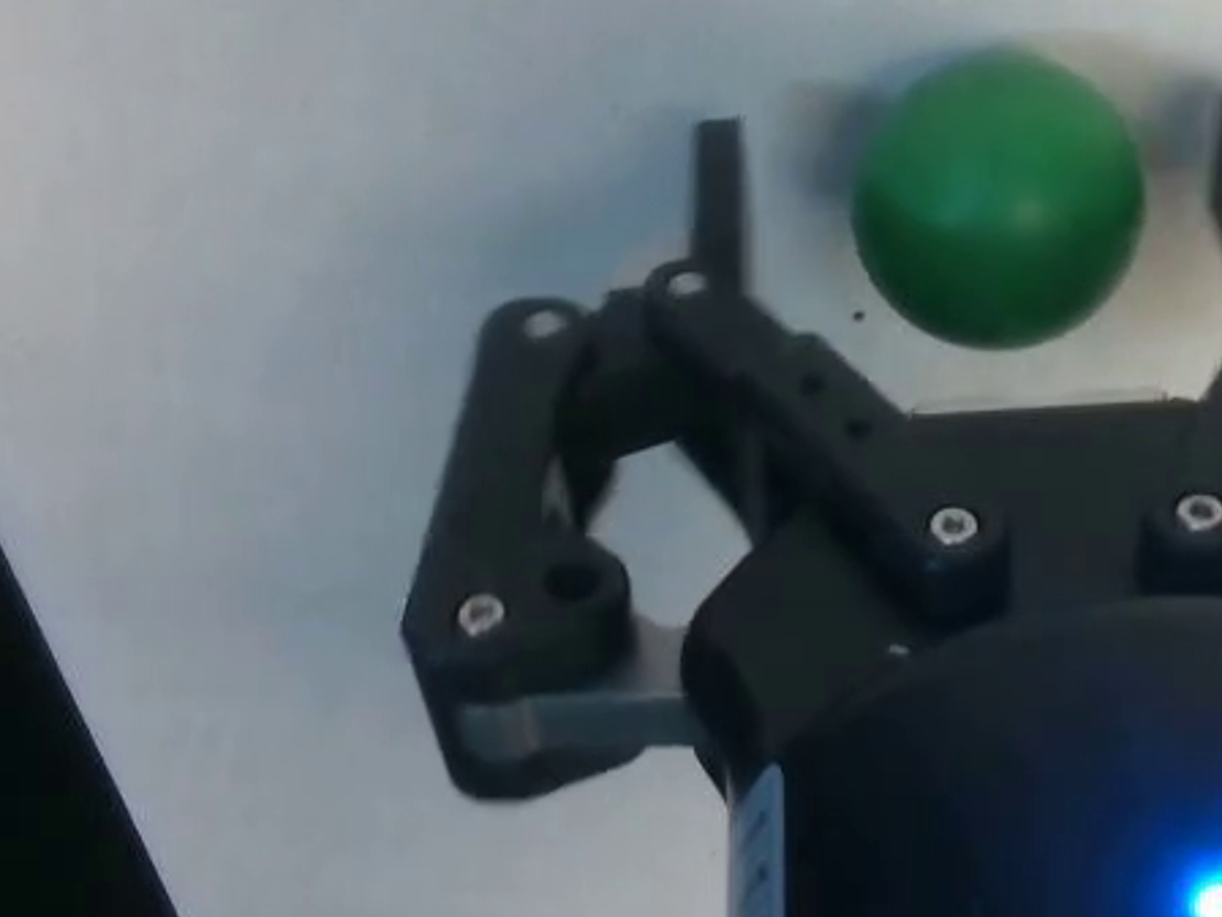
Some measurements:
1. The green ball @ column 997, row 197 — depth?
about 230 mm
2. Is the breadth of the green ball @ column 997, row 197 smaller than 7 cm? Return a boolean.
true
